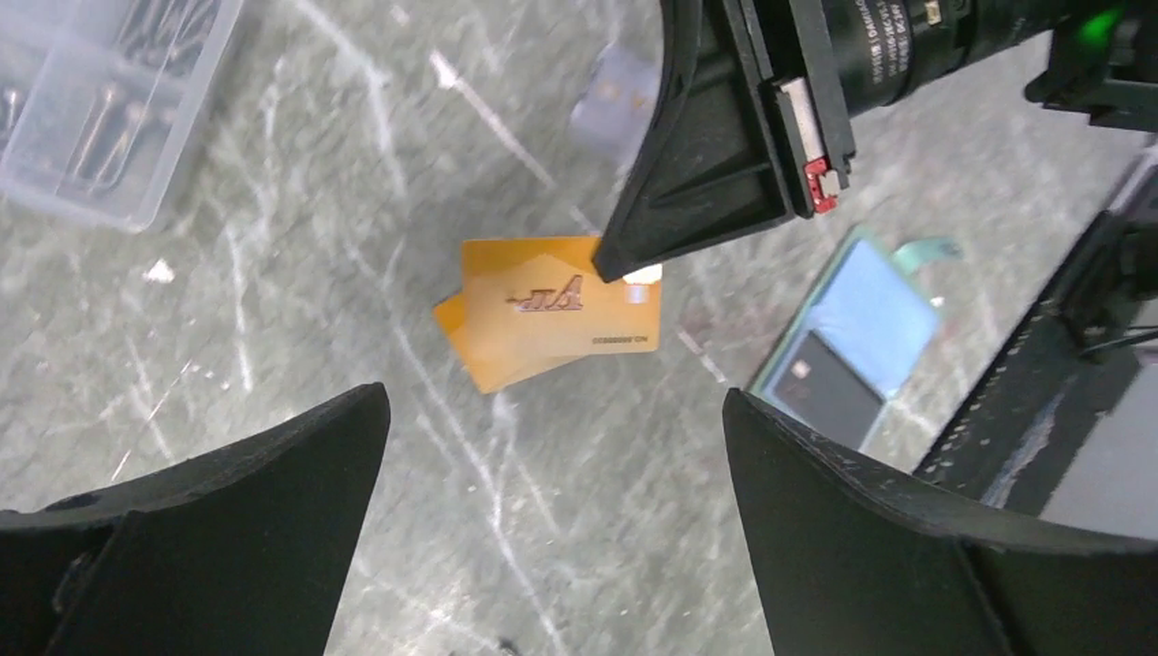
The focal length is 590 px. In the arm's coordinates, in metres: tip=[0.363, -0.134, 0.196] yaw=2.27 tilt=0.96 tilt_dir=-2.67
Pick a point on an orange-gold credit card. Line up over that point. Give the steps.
Orange-gold credit card: at (500, 372)
Going straight down, the gripper lands at: (461, 372)
Offset right in the picture: about 0.022 m
Offset up in the picture: about 0.001 m
Picture right, in the arm's axes = (cos(yaw), sin(yaw)) = (cos(2.27), sin(2.27)) = (-0.644, 0.765)
Picture up, in the arm's axes = (-sin(yaw), cos(yaw)) = (-0.765, -0.644)
Move = offset right * picture right + offset up * picture up = 0.022 * (-0.644, 0.765) + 0.001 * (-0.765, -0.644) = (-0.015, 0.016) m
New position = tip + move = (0.363, -0.134) + (-0.015, 0.016) = (0.348, -0.118) m
Length of the move = sqrt((-0.015)^2 + 0.016^2) = 0.022 m
Lined up already (within 0.02 m)? 0.022 >= 0.02, so no
